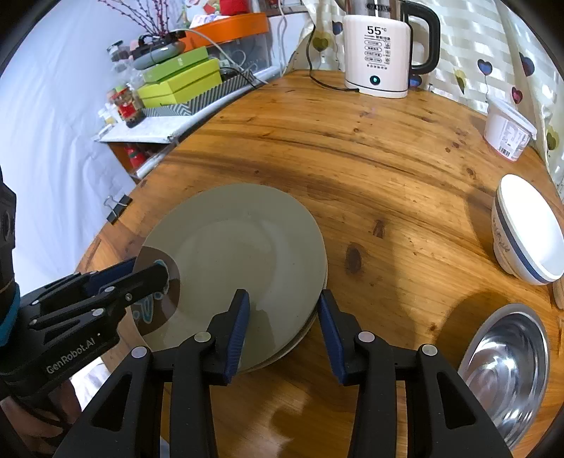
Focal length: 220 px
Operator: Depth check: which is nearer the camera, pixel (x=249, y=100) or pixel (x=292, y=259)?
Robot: pixel (x=292, y=259)
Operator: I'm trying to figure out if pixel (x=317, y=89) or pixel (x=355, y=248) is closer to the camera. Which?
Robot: pixel (x=355, y=248)
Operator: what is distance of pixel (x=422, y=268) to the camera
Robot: 14.9 cm
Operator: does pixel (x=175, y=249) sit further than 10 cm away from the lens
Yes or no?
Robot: yes
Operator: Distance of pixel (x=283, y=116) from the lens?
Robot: 31.1 cm
